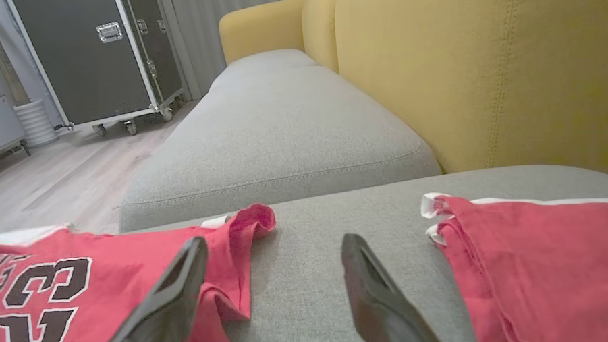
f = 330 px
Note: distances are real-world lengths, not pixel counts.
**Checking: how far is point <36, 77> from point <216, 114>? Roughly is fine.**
Roughly 331 cm in a straight line.

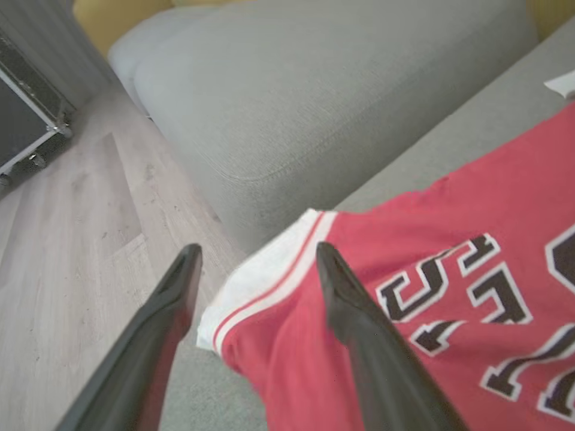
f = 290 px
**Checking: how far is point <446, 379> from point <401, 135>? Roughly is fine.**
Roughly 34 cm in a straight line.

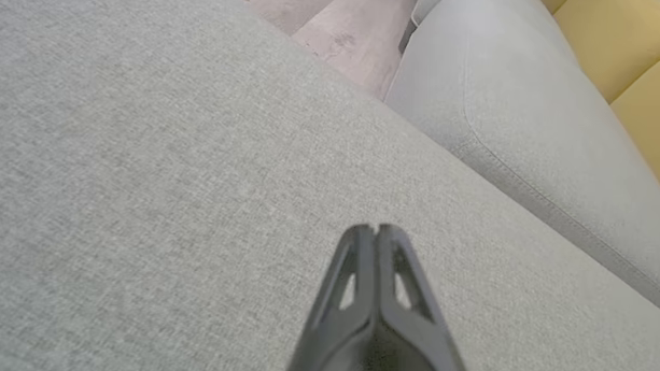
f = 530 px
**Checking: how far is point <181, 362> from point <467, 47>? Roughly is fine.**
Roughly 85 cm in a straight line.

